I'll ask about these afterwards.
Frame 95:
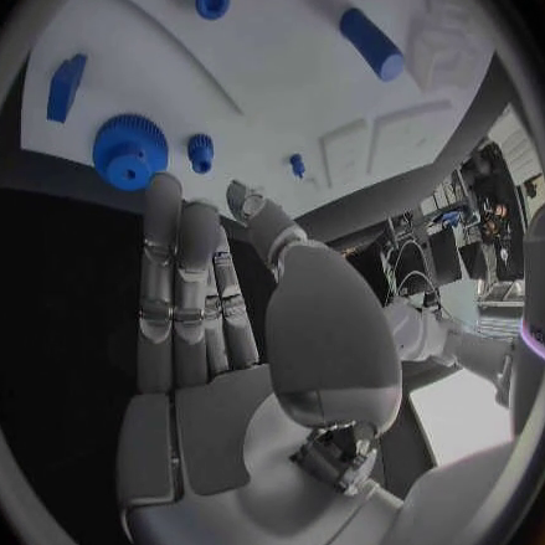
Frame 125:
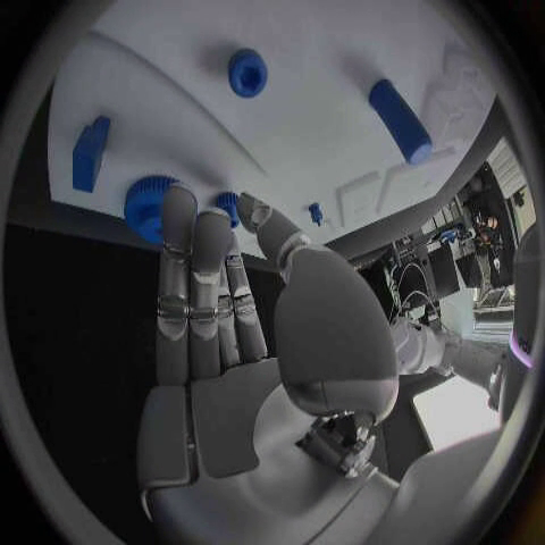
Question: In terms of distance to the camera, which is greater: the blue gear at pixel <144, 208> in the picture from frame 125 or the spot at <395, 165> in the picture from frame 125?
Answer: spot at <395, 165> in the picture from frame 125

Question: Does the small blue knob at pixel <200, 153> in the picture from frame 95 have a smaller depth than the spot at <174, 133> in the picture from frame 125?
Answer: no

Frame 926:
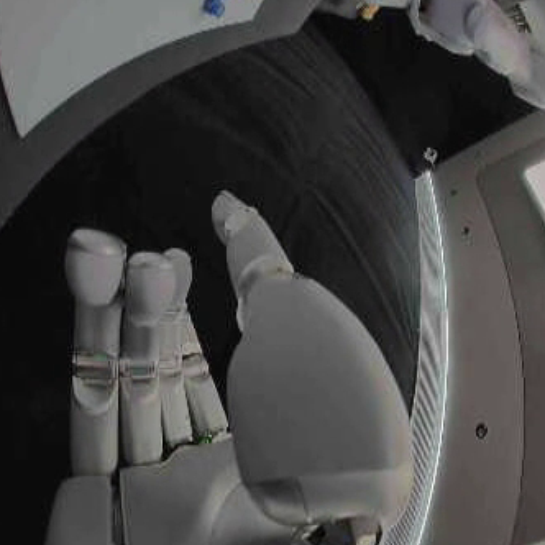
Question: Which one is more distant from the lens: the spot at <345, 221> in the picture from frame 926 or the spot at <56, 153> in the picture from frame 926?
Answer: spot at <345, 221> in the picture from frame 926

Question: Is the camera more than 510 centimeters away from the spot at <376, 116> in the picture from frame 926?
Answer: no

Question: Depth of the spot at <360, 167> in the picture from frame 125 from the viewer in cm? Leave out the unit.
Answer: 12.2

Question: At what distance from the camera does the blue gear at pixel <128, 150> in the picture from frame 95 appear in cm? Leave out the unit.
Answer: 7.4

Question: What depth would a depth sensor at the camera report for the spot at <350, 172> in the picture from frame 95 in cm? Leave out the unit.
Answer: 21.5

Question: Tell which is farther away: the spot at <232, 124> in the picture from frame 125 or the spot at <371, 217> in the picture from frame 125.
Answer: spot at <371, 217> in the picture from frame 125

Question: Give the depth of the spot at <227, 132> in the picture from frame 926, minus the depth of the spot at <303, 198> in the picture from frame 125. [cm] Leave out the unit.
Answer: 66.7

